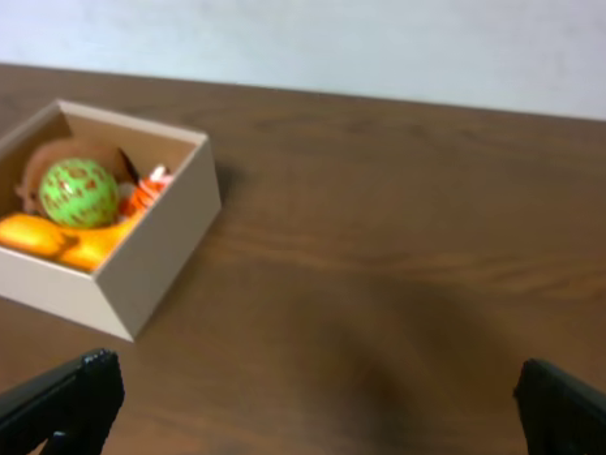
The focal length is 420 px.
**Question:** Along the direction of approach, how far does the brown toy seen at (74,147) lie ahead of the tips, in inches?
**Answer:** 13.7 inches.

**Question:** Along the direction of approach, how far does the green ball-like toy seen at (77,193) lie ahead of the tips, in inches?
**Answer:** 10.8 inches.

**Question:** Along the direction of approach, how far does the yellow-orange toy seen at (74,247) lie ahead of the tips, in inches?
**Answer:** 10.2 inches.

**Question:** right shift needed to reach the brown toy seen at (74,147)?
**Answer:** No.

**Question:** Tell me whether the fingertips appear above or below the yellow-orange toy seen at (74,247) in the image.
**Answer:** Below.

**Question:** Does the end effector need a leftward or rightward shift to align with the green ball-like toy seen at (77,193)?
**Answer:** Left.

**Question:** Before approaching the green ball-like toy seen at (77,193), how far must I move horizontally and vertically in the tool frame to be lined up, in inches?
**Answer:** Left by 8.2 inches; down by 2.0 inches.

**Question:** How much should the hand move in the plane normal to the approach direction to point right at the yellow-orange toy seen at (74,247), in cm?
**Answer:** Left by 21.3 centimeters; down by 9.4 centimeters.

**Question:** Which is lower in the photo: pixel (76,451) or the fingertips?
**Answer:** Pixel (76,451).

